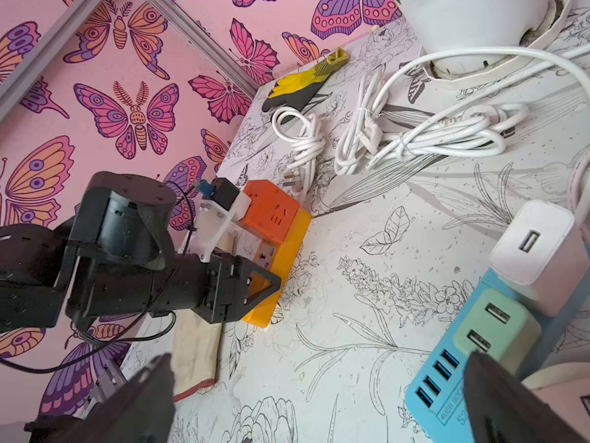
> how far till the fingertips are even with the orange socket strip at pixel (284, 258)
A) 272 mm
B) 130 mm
A
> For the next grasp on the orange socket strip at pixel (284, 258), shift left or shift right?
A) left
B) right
A
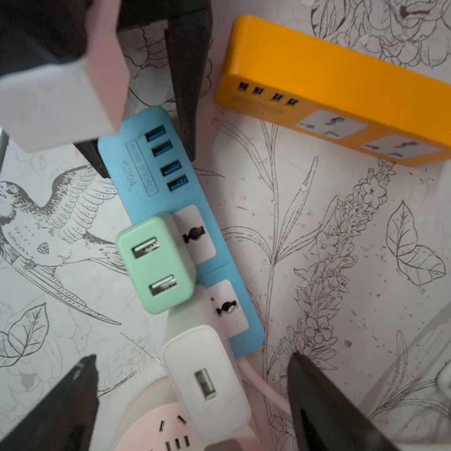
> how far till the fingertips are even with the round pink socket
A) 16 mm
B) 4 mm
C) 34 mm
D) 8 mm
C
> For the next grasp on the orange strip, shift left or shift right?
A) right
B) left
A
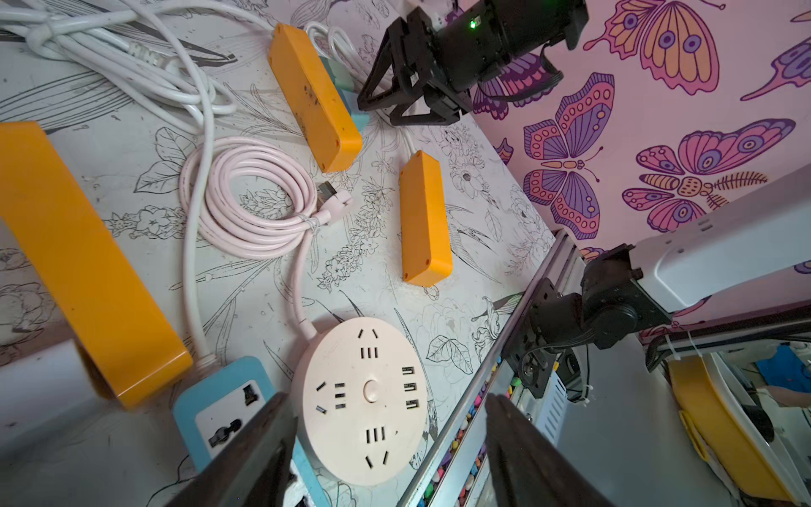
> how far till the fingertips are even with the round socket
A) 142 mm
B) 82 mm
B
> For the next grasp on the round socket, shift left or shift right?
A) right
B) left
B
